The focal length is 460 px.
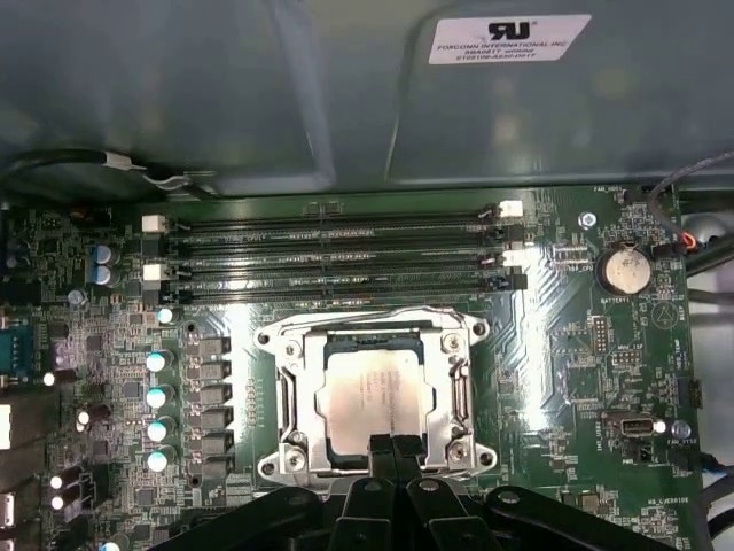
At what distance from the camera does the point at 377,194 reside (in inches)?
7.96

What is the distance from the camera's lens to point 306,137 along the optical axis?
14.8 cm

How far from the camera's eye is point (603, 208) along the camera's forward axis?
205 mm

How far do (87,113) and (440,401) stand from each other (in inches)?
6.34

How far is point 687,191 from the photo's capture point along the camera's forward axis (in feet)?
0.72

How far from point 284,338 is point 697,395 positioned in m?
0.18

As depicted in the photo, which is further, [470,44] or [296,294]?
[296,294]

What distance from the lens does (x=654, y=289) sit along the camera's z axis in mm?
203

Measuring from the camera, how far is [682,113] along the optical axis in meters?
0.14

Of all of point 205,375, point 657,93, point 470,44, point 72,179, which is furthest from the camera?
point 205,375

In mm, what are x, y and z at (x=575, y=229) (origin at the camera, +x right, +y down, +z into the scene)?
(95, -23, 204)

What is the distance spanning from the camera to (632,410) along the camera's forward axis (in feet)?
0.66

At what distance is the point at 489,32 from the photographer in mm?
92

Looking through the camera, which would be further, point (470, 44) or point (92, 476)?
point (92, 476)

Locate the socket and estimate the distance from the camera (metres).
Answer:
(301, 396), 0.192 metres

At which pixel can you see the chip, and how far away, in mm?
[375, 398], 190 mm

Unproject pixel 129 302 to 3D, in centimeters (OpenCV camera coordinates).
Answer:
(-10.4, 1.0, 20.0)

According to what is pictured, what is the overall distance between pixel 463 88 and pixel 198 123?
0.257 ft

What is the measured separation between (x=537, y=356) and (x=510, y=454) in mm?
44
